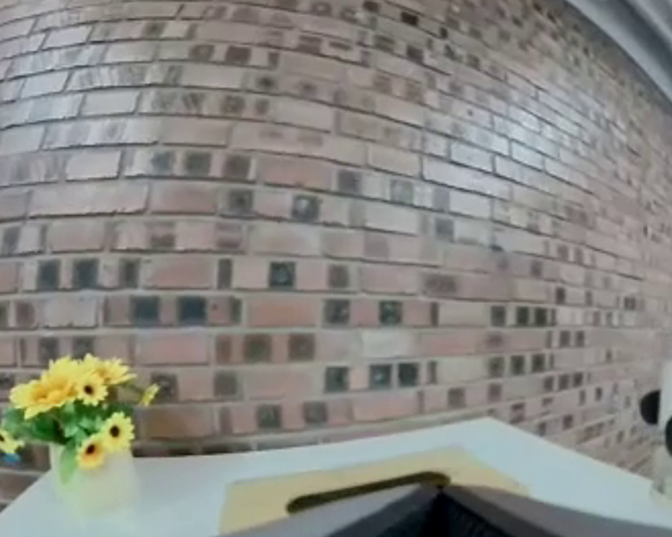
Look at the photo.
**Depth check: which is nearer the camera, point (607,413) or point (346,358)?**
point (346,358)

**how far apart point (478,323) and point (248,133)
Answer in inches.**
22.0 in

**Point (248,133) closer than point (150,358)? (yes/no)**
no

**point (478,323) further than 10 in from cam
(yes/no)**
yes

**Please tell me the depth of point (603,421) as seen from the camera. Answer in inches.**
24.2 in

**i need the depth for point (176,472)
Answer in inches.**
14.6 in

